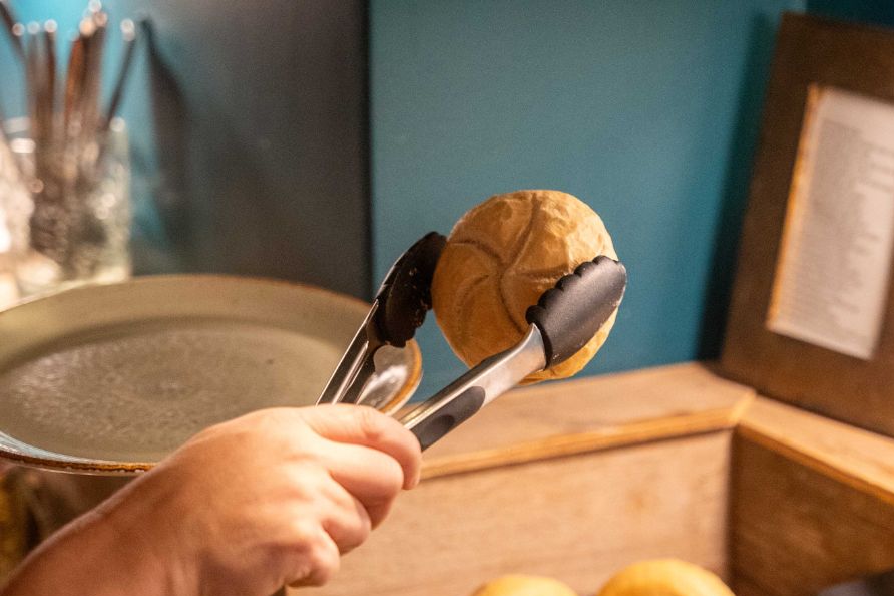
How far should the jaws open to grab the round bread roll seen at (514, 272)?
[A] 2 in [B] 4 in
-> [B] 4 in
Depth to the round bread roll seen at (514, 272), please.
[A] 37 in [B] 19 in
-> [A] 37 in
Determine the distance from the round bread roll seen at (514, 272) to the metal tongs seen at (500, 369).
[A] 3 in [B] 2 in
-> [A] 3 in
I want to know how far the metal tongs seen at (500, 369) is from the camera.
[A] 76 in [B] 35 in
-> [B] 35 in
